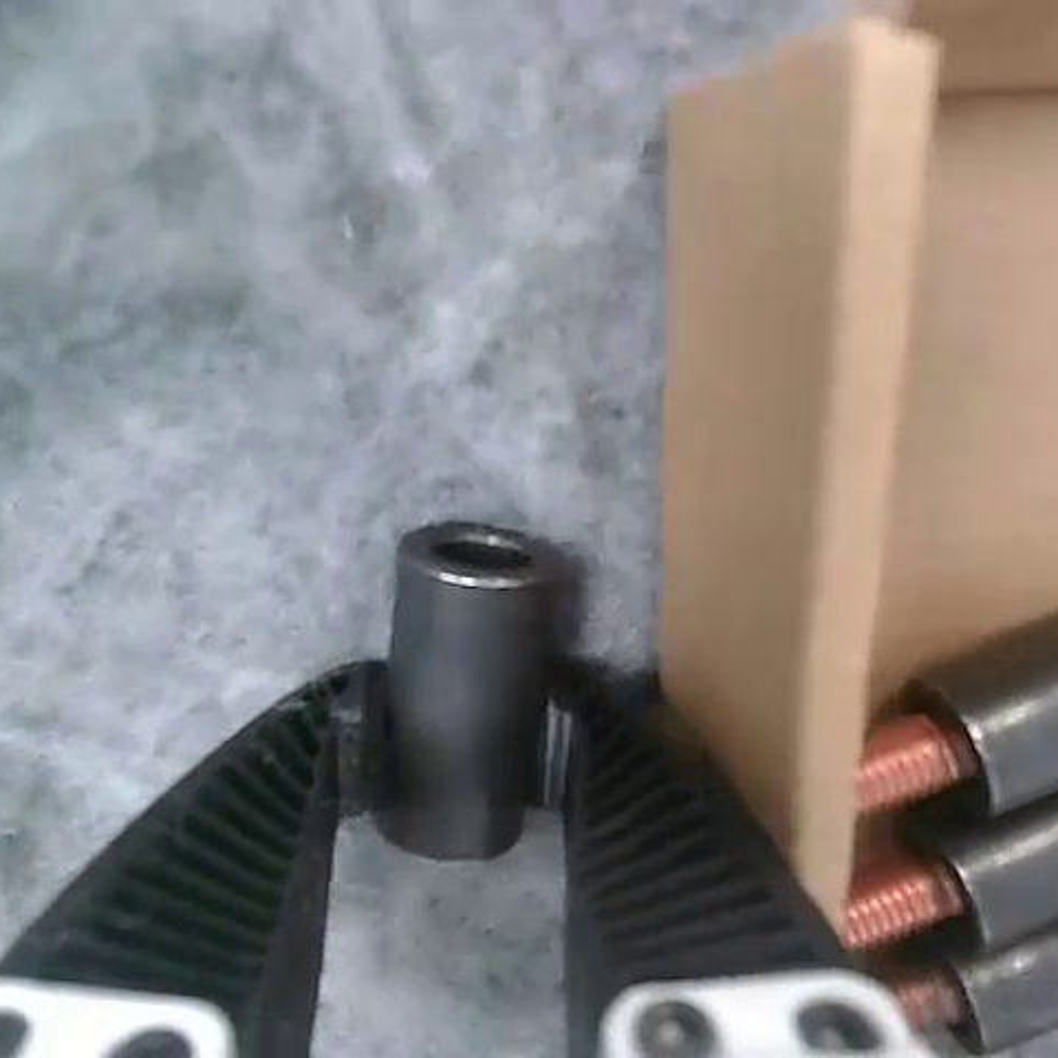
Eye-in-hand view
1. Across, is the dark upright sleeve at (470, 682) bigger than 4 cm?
no
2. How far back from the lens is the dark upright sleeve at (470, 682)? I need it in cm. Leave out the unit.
10.9
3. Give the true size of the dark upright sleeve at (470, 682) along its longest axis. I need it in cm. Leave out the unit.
3.9
